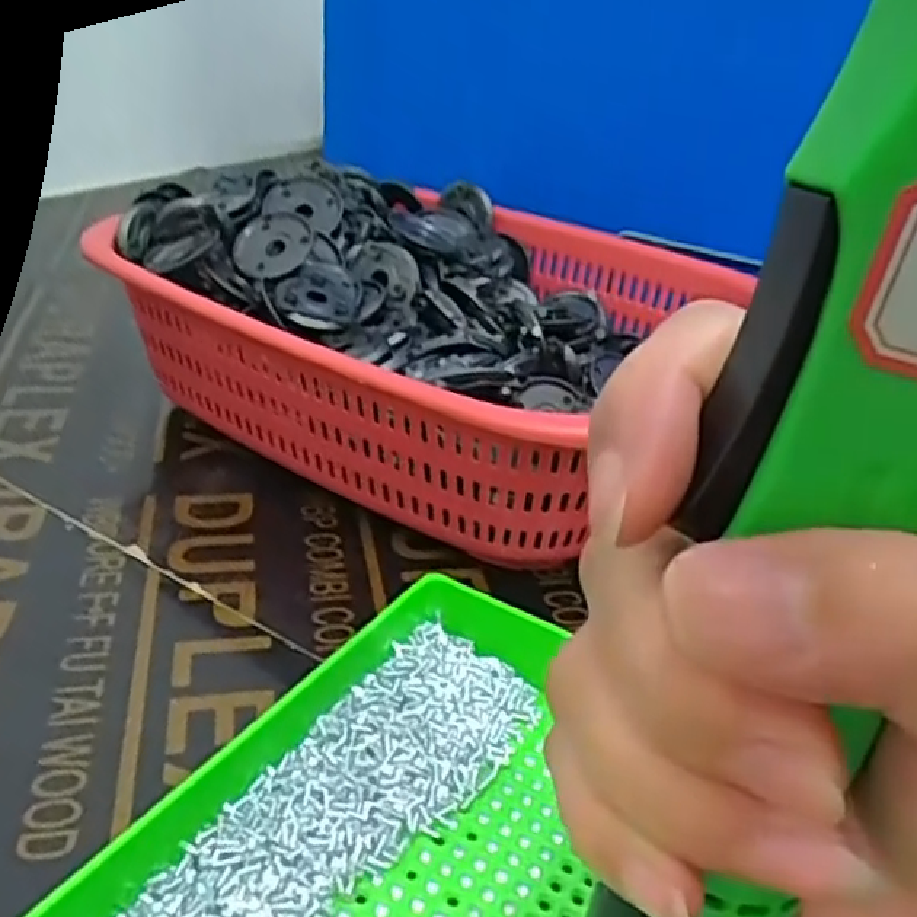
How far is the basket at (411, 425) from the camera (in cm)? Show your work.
Edges: (81, 237), (753, 283)
True span ≈ 36.0 cm
Apparent span = sqrt((753 - 81)^2 + (283 - 237)^2) = 674 px
Focal length ≈ 920 px
Distance from the camera = focal length * true span / apparent span = 920 * 36.0 / 674 = 49.1 cm
